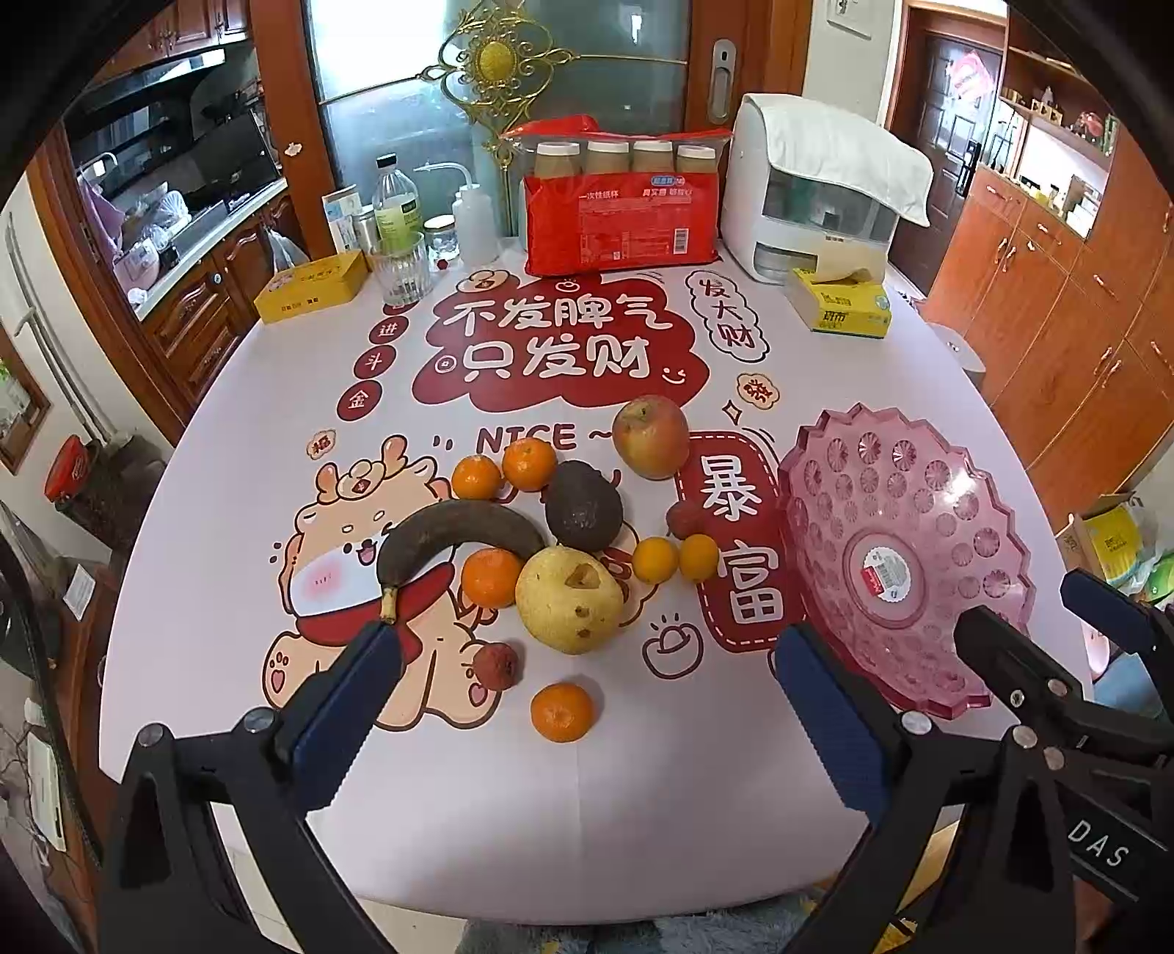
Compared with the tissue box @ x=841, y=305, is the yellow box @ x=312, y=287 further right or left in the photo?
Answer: Left.
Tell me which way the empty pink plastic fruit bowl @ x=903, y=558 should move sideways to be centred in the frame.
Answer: Left.
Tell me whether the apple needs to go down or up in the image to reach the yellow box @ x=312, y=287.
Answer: Up.
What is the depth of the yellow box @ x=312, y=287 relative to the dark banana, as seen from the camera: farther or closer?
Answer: Farther.
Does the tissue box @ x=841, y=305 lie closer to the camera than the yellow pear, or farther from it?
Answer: Farther.
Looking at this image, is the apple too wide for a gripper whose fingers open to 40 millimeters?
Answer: Yes.
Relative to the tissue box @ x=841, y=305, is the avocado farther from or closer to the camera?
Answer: Closer.
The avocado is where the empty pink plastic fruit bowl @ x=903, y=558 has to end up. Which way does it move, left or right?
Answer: Left.
